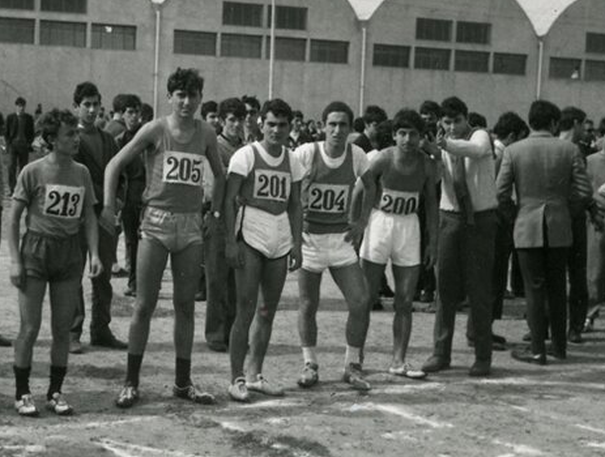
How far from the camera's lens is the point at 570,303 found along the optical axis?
10.3 m

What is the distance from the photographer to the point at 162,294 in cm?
1187

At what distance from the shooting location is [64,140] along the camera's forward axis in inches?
269

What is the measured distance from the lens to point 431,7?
4803 centimetres

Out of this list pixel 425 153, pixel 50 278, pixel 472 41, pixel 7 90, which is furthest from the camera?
pixel 472 41

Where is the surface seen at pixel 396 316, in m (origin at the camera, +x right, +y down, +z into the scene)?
(0.73, 0.69, 8.47)

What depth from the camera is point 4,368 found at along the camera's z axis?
26.2ft

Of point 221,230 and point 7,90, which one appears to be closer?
point 221,230

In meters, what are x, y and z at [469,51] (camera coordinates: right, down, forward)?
(7.50, -7.95, 49.07)

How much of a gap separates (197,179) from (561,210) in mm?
3433

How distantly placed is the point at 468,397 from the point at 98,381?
2.66m

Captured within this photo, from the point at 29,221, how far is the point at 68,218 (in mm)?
259

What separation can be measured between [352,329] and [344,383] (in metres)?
0.42

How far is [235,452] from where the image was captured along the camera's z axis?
6122 mm

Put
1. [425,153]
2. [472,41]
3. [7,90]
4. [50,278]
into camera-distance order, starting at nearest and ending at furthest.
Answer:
1. [50,278]
2. [425,153]
3. [7,90]
4. [472,41]

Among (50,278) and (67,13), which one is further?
(67,13)

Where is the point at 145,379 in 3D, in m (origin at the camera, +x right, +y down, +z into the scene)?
(-1.15, 1.11, 7.91)

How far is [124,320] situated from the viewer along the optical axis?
10.3 m

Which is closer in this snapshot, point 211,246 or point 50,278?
point 50,278

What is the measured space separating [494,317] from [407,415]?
421 cm

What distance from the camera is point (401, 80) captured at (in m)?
47.3

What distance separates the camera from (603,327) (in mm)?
11282

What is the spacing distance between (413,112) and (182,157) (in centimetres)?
194
